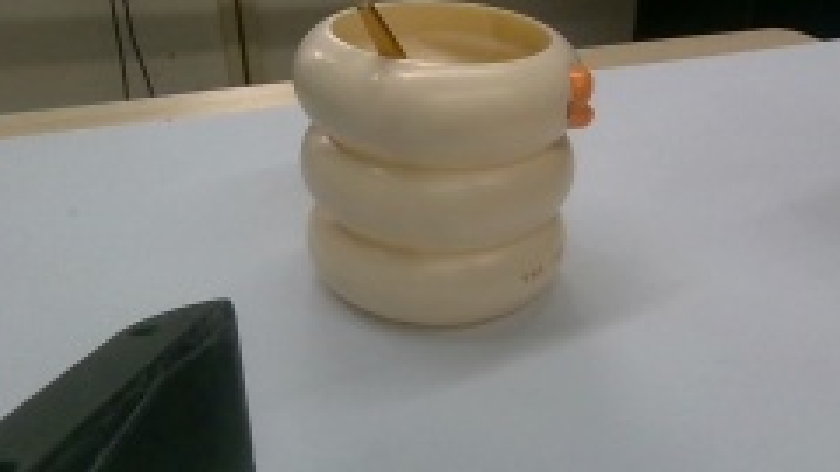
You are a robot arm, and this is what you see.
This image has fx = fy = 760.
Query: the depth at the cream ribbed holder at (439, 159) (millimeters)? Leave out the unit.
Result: 241
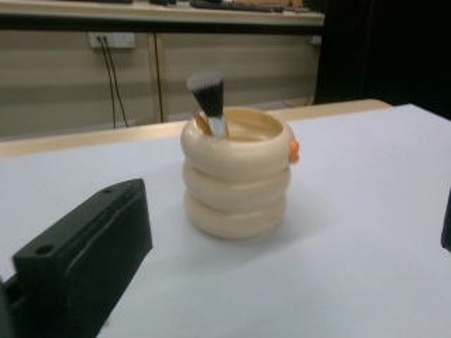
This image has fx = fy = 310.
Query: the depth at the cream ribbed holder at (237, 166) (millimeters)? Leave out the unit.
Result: 238
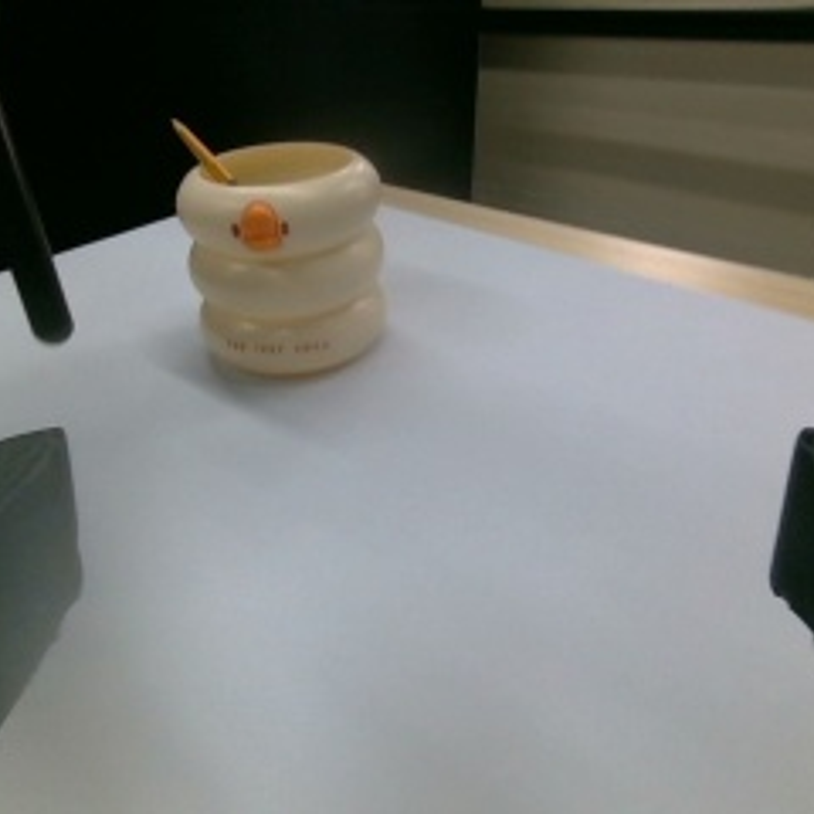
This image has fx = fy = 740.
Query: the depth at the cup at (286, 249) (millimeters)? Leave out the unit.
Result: 334
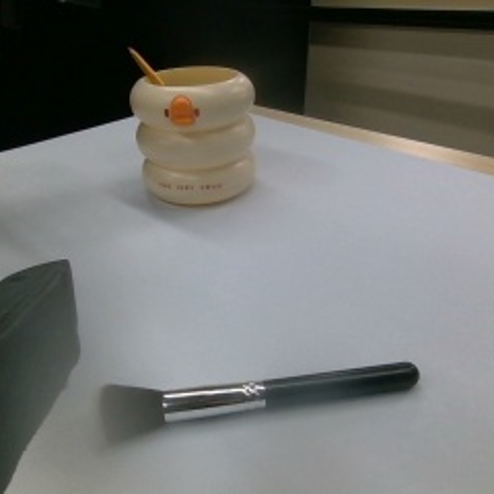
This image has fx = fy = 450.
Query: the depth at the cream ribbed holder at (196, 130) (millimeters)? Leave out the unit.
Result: 340
